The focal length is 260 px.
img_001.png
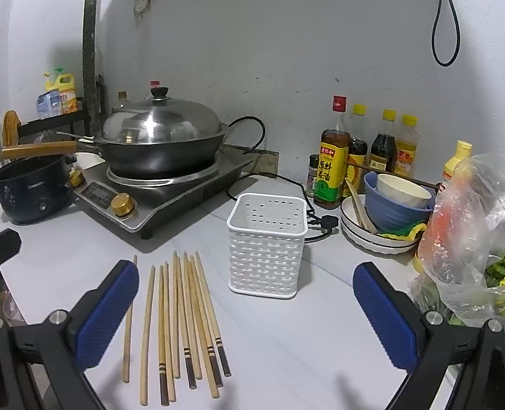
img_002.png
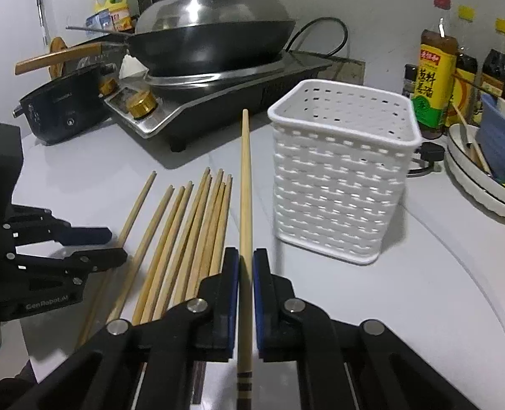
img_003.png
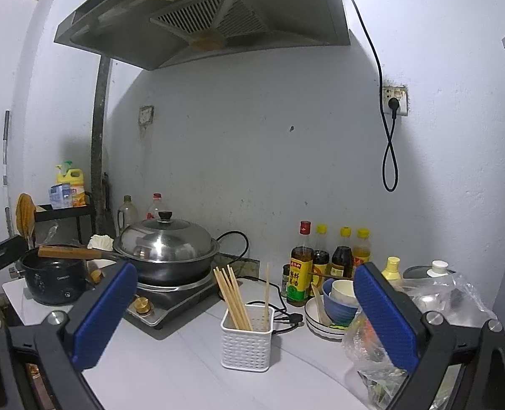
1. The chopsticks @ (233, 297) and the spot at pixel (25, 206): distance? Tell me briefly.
Roughly 39.3 in in a straight line.
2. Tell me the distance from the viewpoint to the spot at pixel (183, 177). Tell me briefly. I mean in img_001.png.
About 20.1 in from the camera.
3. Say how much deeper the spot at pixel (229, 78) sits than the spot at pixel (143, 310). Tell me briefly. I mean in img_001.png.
Just about 15.6 in.
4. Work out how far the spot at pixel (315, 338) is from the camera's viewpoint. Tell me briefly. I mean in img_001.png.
Roughly 11.5 in from the viewpoint.
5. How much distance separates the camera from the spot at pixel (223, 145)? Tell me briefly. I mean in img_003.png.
Roughly 36.4 in.
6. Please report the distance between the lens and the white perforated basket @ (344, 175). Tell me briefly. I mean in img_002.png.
Its depth is about 6.1 in.
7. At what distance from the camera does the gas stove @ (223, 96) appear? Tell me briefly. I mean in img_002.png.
It's 12.5 in away.
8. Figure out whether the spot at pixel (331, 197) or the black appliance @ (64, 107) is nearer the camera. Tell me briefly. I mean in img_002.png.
The spot at pixel (331, 197), I think.
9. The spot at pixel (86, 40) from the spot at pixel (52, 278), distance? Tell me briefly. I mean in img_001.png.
They're about 41.7 in apart.
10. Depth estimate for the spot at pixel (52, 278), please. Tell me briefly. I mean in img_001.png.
Depth: 13.2 in.
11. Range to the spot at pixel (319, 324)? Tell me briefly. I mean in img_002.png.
It's roughly 2.9 in from the lens.
